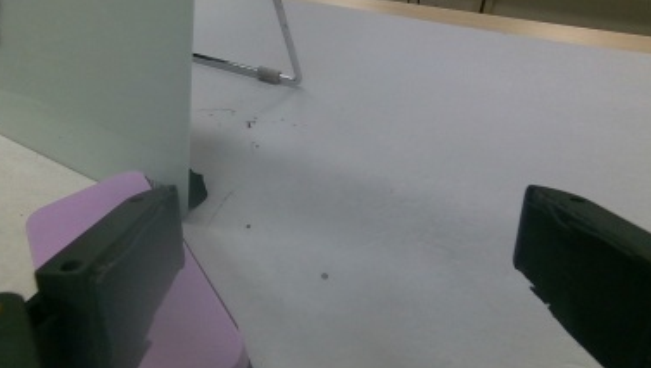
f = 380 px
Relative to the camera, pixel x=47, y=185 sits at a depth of 21 centimeters.
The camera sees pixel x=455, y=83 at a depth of 29 centimeters.
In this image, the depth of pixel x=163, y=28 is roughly 15 centimeters.
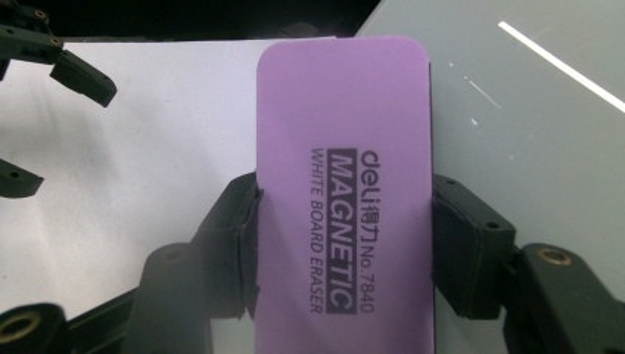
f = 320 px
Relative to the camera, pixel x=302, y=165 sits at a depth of 9 centimeters.
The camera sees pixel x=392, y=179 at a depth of 9 centimeters.
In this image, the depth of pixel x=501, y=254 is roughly 7 centimeters.
